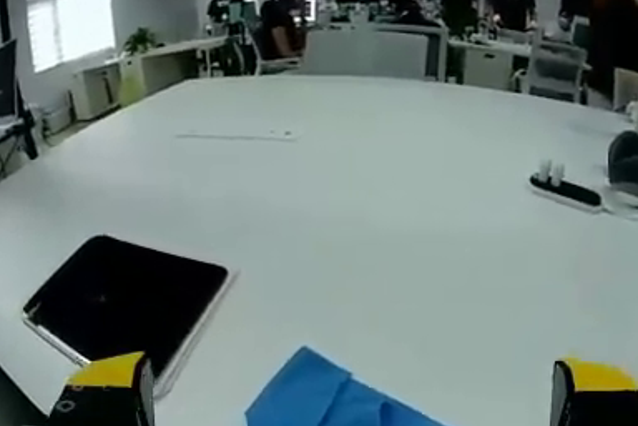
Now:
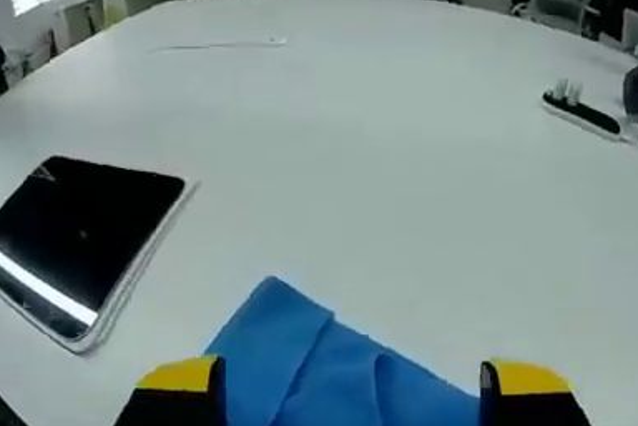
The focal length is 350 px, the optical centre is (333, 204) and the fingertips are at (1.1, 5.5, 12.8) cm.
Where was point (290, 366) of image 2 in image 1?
[319, 409]
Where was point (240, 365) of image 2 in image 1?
[282, 409]
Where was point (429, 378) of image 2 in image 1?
[422, 419]
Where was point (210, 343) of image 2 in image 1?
[258, 395]
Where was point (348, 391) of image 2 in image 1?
out of view
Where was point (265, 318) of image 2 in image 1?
[299, 376]
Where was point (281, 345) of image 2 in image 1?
[312, 394]
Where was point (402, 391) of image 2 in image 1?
out of view
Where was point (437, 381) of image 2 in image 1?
[428, 421]
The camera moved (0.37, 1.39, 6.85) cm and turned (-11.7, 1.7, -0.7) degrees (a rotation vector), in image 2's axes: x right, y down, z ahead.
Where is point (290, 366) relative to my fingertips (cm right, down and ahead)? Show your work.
Match in image 1: (319, 409)
Lens distortion: too large to triangulate
Estimated depth: about 14.9 cm
Right of the camera: about -2.0 cm
Down from the camera: about 7.5 cm
Offset = (right, down, depth) - fingertips = (-2.0, 7.5, 14.9) - (1.1, 5.5, 12.8) = (-3.1, 2.0, 2.1) cm
If I closed now, would that point be between the fingertips? no
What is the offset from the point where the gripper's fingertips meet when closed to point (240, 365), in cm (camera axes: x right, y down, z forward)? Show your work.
Match in image 1: (282, 409)
Lens distortion: too large to triangulate
Estimated depth: about 14.7 cm
Right of the camera: about -4.3 cm
Down from the camera: about 7.5 cm
Offset = (right, down, depth) - fingertips = (-4.3, 7.5, 14.7) - (1.1, 5.5, 12.8) = (-5.4, 2.0, 1.9) cm
If I closed now, would that point be between the fingertips? no
